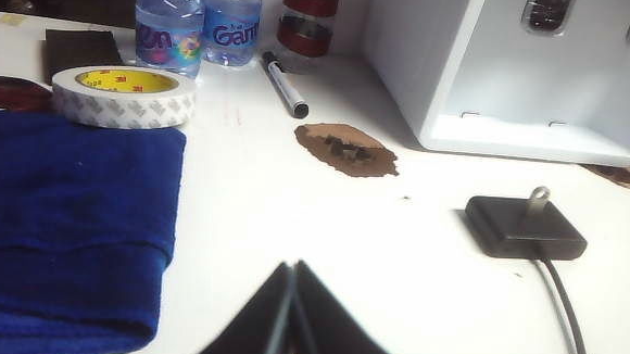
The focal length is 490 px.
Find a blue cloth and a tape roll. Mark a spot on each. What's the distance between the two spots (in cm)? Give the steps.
Blue cloth: at (57, 207), depth: about 28.6 cm
Tape roll: at (126, 98), depth: about 38.3 cm
Offset in the image plane: about 7.5 cm
Depth offset = 38.3 - 28.6 = 9.7 cm
Total distance = sqrt(offset in the image plane^2 + depth offset^2) = sqrt(7.5^2 + 9.7^2) = 12.3 cm
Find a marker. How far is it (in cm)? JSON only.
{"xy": [298, 106], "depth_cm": 50.2}
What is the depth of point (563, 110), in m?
0.513
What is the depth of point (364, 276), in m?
0.326
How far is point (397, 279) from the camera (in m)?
0.328
